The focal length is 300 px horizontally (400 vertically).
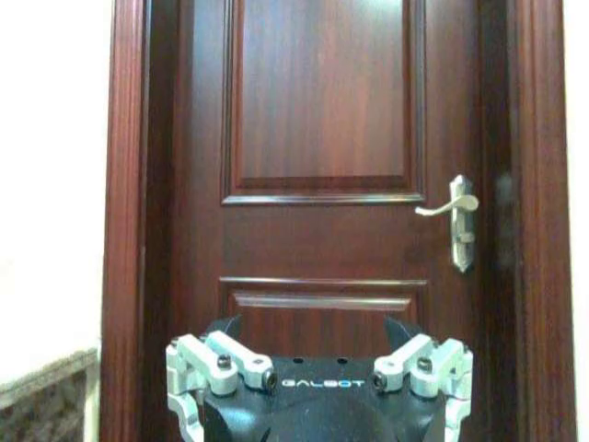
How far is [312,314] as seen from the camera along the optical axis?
2.145 ft

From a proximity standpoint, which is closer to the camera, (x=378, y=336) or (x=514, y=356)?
(x=514, y=356)

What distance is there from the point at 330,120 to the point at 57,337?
2.257 feet

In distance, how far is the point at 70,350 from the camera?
52.0 centimetres

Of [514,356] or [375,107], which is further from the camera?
[375,107]

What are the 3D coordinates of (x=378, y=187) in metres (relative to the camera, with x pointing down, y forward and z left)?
(-0.060, 0.648, -0.170)

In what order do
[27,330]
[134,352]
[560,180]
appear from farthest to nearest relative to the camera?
[27,330]
[134,352]
[560,180]

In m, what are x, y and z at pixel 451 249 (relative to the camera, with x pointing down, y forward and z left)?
(0.039, 0.626, -0.317)

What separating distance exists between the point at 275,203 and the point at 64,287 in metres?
0.474

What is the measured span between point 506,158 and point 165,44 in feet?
2.363

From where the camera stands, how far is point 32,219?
657 mm

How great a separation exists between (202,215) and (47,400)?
1.191 ft

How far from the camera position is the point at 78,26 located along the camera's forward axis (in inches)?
25.88

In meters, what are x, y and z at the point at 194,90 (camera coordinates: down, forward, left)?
(-0.235, 0.696, 0.247)

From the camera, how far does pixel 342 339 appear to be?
0.646 meters

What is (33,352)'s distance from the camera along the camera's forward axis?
0.572m

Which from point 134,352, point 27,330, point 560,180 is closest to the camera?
point 560,180

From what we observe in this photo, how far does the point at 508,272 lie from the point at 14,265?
1020 millimetres

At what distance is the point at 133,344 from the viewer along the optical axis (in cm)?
57.3

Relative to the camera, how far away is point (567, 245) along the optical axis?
49.5 cm

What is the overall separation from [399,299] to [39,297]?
2.561ft

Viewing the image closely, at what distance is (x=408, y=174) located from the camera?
0.642 metres

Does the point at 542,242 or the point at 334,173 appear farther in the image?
the point at 334,173
